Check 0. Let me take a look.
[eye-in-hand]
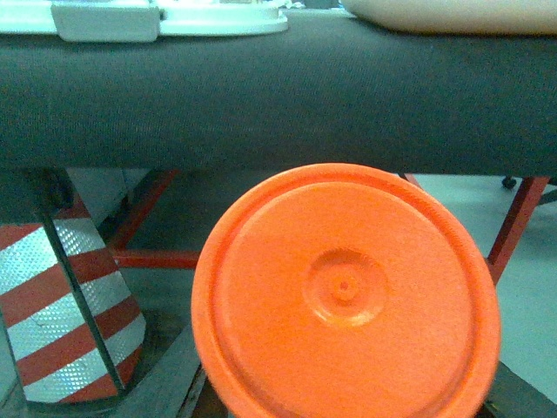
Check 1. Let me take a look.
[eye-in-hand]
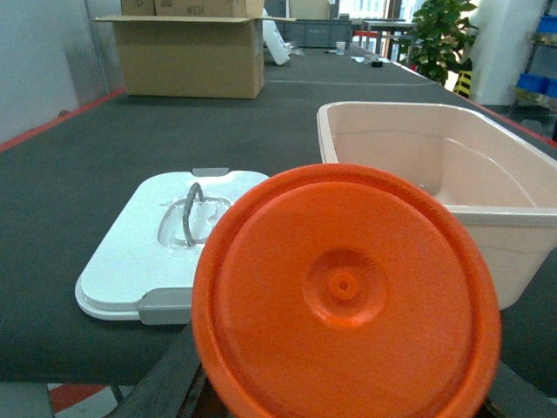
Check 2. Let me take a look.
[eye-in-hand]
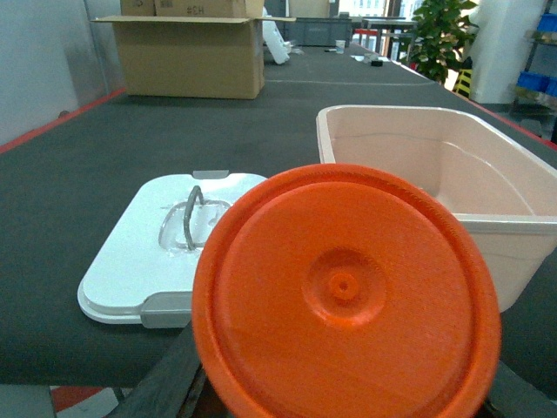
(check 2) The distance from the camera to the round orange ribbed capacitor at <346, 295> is 6 cm.
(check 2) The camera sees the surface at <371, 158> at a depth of 57 cm.
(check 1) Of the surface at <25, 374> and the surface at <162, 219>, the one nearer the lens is the surface at <25, 374>.
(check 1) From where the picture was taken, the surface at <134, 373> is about 35 cm away.
